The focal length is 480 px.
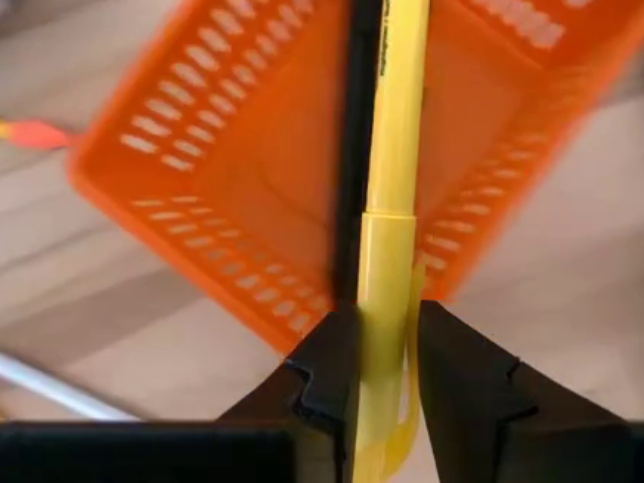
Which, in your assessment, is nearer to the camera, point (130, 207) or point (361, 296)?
point (361, 296)

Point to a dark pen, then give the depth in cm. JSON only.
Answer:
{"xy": [358, 102], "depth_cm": 17.6}

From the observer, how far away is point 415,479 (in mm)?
187

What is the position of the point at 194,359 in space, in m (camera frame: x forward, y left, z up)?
(0.199, 0.052, -0.048)

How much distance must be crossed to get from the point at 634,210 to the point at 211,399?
183mm

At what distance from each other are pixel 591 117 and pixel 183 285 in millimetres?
176

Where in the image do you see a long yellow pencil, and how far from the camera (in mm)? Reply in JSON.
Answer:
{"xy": [393, 191], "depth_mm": 97}

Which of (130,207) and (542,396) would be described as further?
(130,207)

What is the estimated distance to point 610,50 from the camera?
0.13m

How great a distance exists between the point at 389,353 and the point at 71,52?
7.54 inches

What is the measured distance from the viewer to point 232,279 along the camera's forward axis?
0.15 m

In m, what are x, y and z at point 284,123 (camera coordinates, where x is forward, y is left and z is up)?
(0.191, 0.015, 0.047)

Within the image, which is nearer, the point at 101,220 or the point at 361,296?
the point at 361,296

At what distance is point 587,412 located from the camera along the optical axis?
0.194ft

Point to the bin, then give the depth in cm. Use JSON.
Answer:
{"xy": [247, 161], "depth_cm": 19.3}

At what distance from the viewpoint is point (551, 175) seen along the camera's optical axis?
18.2cm

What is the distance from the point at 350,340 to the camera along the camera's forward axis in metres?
0.08

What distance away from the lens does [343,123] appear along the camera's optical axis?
0.18 m

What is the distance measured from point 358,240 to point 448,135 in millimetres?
54

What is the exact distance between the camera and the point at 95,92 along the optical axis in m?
0.20
